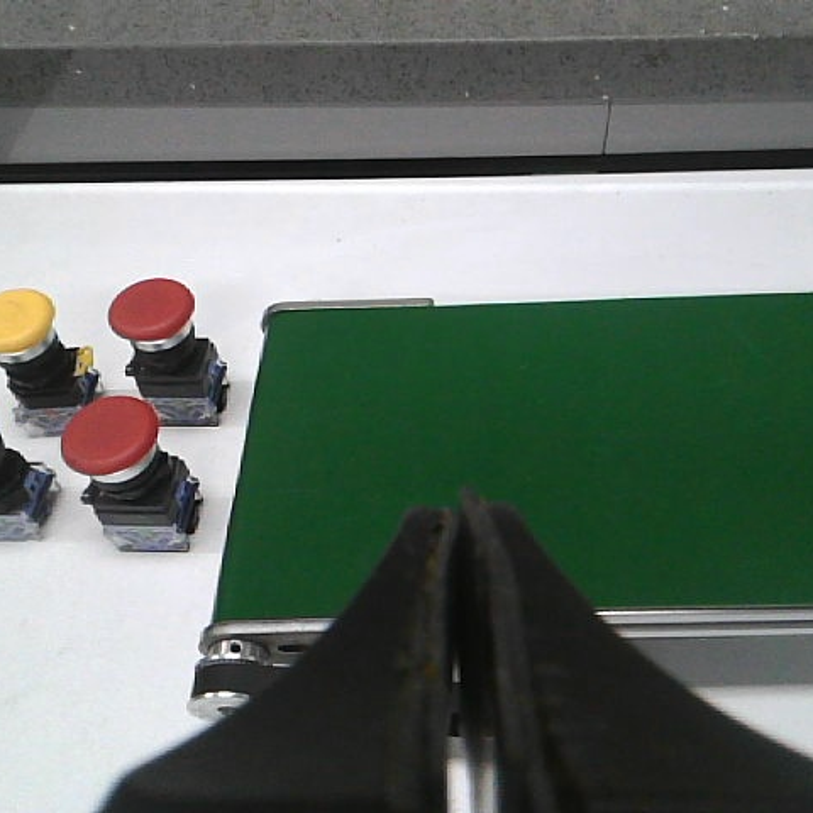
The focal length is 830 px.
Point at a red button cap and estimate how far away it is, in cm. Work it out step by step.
Pixel: (153, 309)
Edges: (109, 309), (193, 309)
Apparent size = 193 − 109 = 84 px
Actual size ≈ 3.8 cm
Depth = focal length × actual size ÷ apparent size = 830 × 3.8 ÷ 84 = 37.5 cm
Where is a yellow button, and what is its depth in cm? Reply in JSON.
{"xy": [14, 320], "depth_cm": 37.6}
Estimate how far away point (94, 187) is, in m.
0.558
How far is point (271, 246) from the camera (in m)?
0.516
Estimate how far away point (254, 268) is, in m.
0.504
